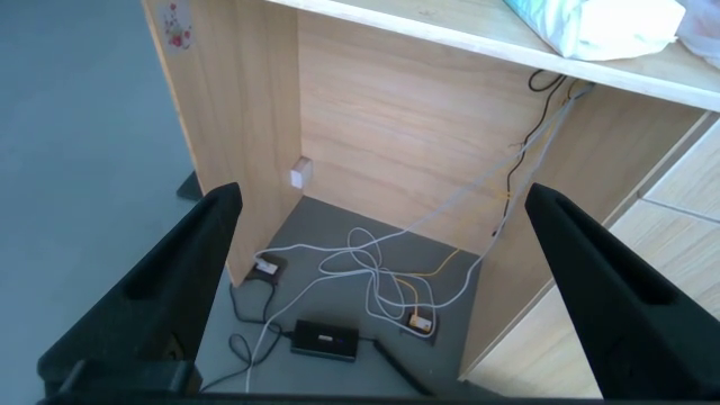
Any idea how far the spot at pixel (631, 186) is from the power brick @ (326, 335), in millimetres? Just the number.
894
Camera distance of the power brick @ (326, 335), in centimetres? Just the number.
114.7
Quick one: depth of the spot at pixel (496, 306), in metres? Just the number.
1.002
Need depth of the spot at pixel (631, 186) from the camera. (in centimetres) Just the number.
54.7
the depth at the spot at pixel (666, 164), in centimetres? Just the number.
47.7
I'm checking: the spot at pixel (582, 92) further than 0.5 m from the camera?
yes
